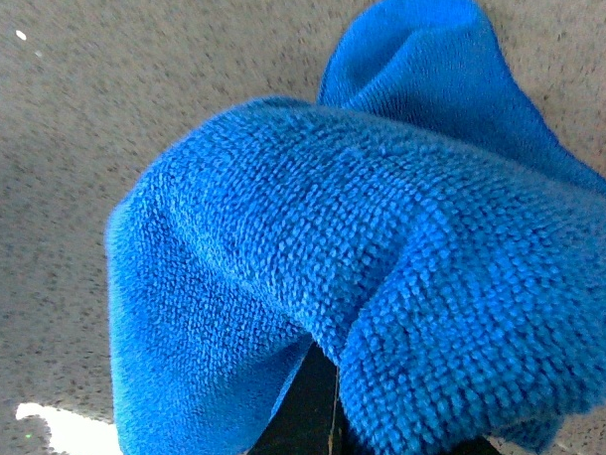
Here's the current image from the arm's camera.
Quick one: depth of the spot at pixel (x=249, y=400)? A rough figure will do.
The range from the camera to the spot at pixel (x=249, y=400) is 0.11 meters.
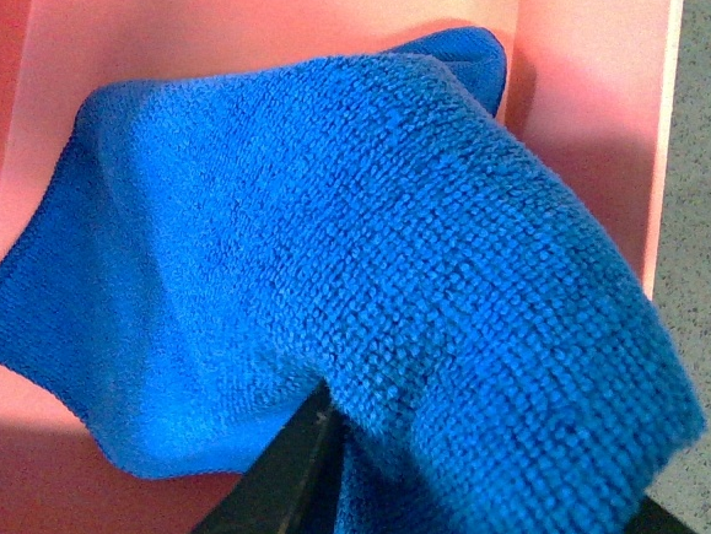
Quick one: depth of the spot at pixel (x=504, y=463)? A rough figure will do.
The range from the camera to the spot at pixel (x=504, y=463) is 0.06 meters.
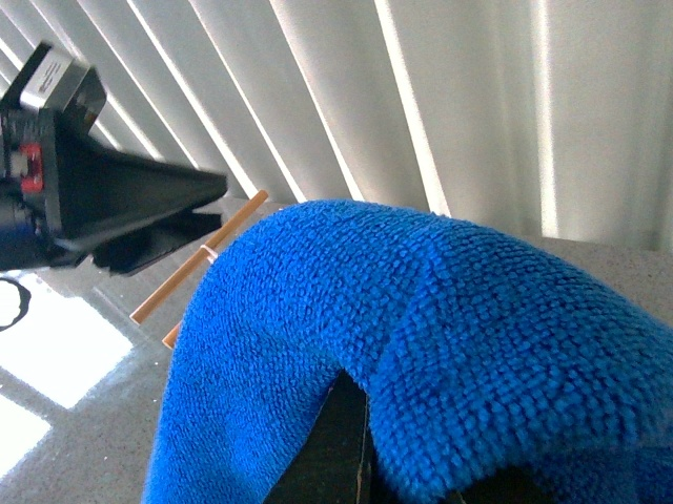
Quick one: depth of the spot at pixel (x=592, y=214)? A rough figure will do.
The range from the camera to the spot at pixel (x=592, y=214) is 0.49 meters.
